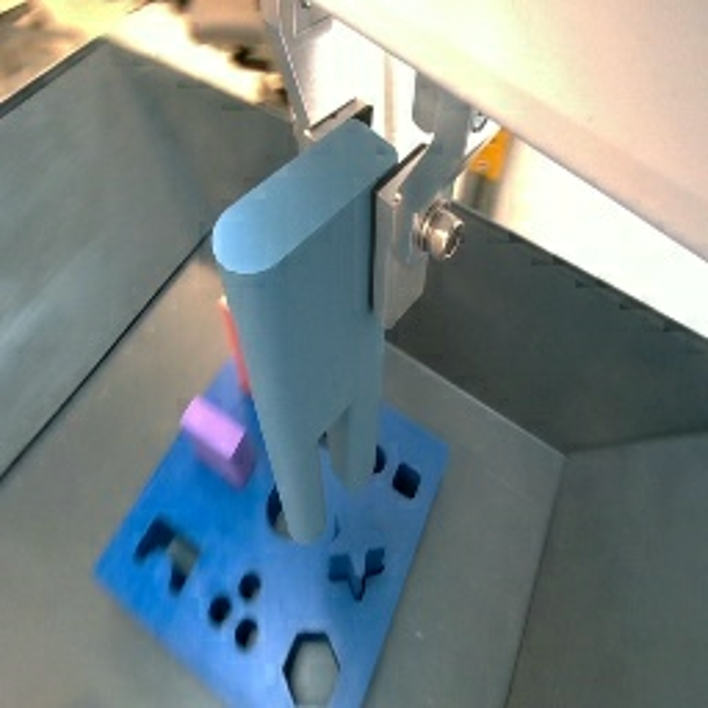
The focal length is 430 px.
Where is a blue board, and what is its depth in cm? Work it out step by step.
Location: (211, 565)
Edges: (142, 498), (400, 588)
Apparent size = √((400 - 142)² + (588 - 498)²) = 273 px
Real size ≈ 23.2 cm
Distance = focal length × real size / apparent size = 430 × 23.2 / 273 = 36.5 cm
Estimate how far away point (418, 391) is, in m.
0.489
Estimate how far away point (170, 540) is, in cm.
38.0
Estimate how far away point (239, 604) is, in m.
0.345
